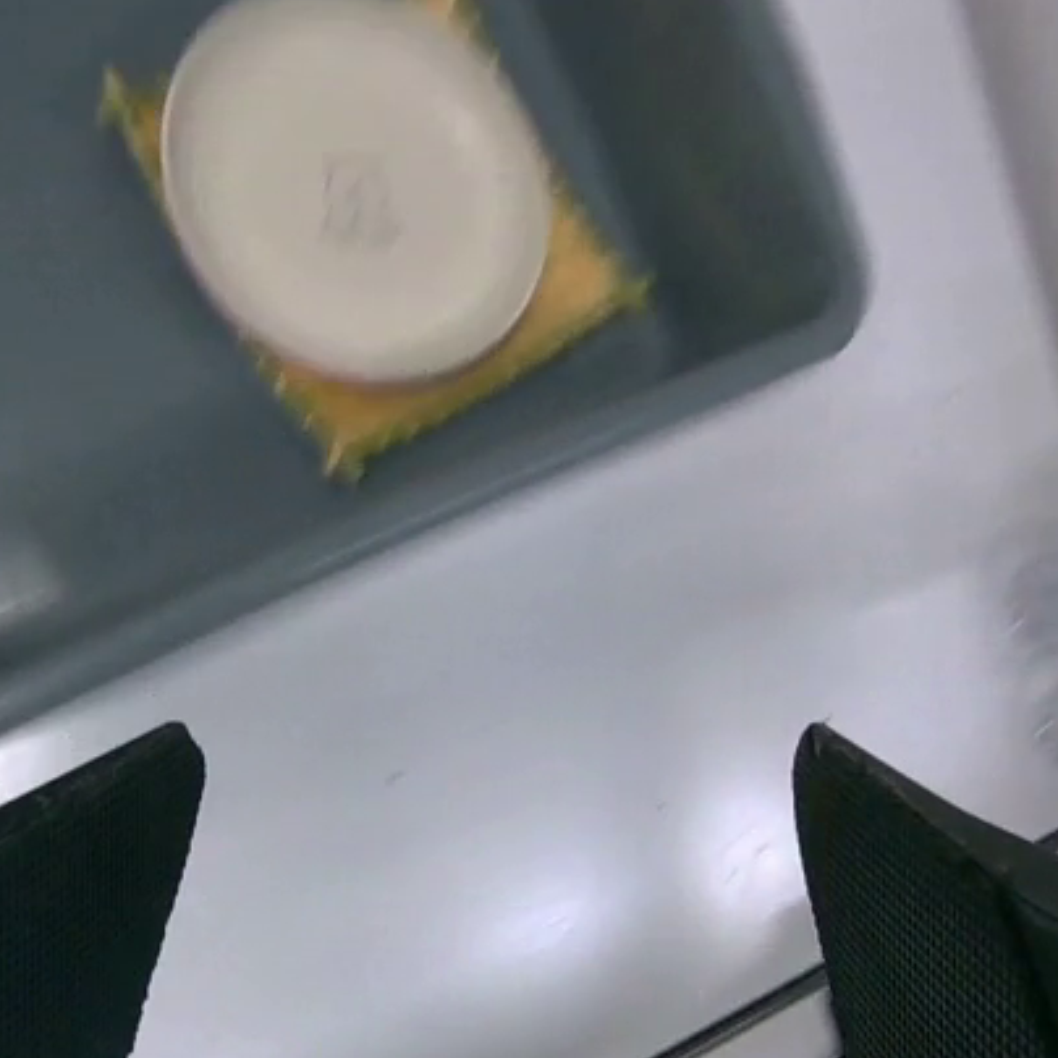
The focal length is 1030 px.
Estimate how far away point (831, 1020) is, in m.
0.638
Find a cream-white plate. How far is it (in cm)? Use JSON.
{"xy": [360, 205], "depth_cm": 52.2}
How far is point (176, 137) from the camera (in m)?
0.479
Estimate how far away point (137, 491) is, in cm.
49.5
